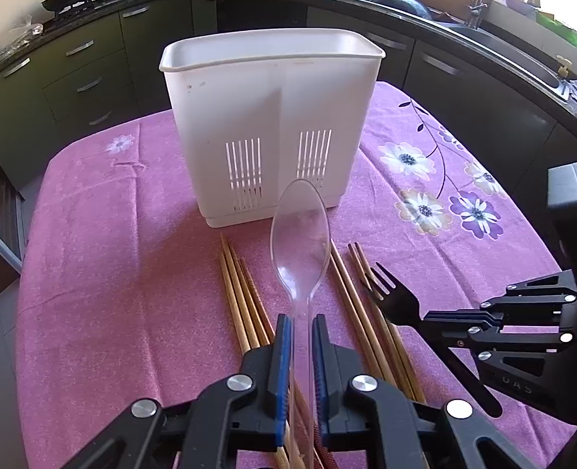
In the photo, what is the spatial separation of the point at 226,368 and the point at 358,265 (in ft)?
0.445

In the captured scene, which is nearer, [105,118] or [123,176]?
[123,176]

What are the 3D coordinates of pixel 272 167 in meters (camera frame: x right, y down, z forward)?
(-0.013, -0.051, 0.231)

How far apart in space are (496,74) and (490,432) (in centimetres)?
73.9

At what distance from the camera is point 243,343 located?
0.210m

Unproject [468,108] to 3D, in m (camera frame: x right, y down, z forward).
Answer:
(0.438, -0.317, 0.611)

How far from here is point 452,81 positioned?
0.606 m

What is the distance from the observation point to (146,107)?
5.058 feet

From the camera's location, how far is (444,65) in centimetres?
59.1

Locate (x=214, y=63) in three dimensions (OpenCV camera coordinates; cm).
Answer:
(-4.2, -9.7, 14.9)

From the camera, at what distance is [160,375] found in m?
0.194

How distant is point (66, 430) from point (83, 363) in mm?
62

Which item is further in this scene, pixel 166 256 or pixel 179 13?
pixel 179 13

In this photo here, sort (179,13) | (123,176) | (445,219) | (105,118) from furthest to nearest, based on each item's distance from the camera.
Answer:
(105,118) > (179,13) > (123,176) > (445,219)

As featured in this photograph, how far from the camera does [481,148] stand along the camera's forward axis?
64.2 cm

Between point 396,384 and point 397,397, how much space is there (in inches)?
5.89

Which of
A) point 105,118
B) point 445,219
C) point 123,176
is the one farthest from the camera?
point 105,118

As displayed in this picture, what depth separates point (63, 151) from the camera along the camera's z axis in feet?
1.181

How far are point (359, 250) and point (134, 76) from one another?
1.660 m

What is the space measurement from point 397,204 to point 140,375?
0.285 metres

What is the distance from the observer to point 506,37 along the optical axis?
0.745 meters

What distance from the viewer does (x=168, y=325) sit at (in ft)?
0.718

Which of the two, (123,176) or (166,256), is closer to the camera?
(166,256)
